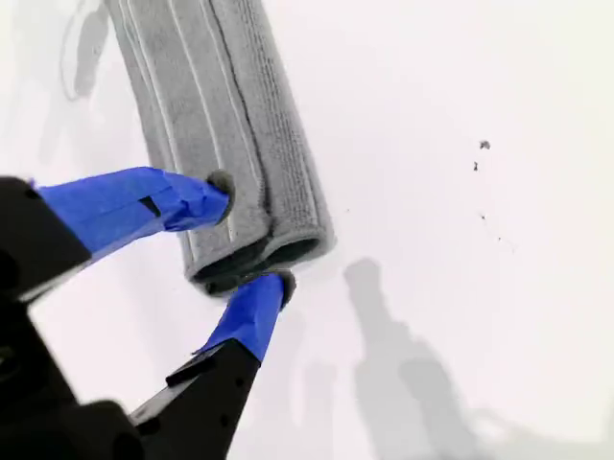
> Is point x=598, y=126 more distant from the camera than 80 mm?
yes
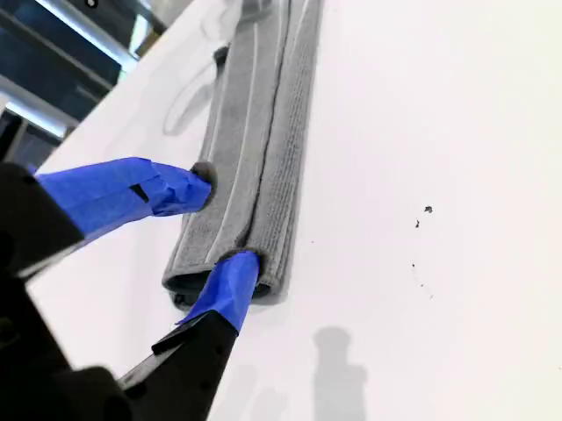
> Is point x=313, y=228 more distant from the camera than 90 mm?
yes
